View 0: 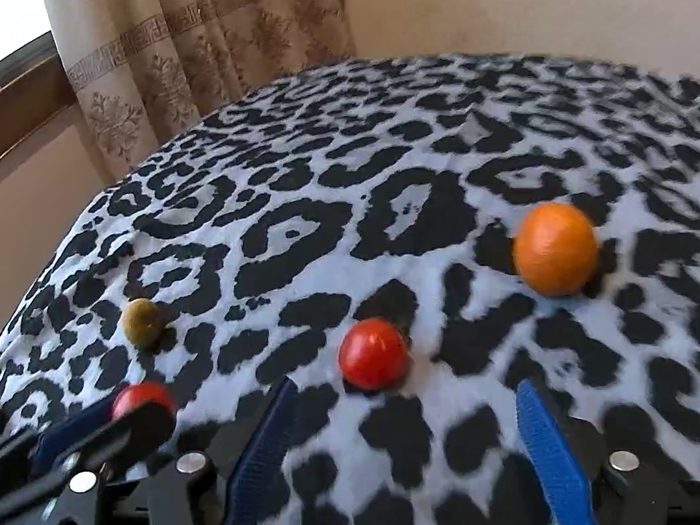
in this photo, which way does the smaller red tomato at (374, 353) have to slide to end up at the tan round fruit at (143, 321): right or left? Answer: left
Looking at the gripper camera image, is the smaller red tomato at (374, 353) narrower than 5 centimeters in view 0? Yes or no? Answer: Yes.
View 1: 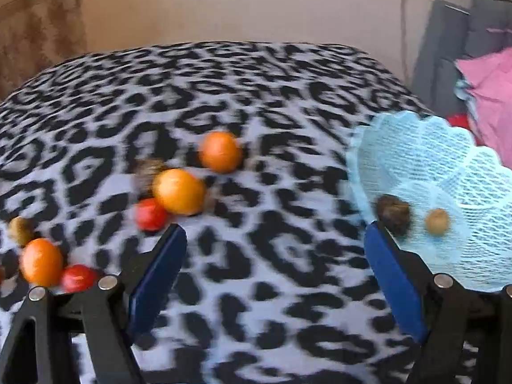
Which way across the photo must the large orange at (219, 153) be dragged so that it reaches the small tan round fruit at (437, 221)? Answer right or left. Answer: right
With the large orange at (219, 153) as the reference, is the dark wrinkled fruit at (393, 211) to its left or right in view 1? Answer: right
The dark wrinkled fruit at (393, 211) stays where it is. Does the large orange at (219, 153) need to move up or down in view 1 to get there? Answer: down
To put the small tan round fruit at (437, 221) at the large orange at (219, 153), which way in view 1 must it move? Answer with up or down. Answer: up
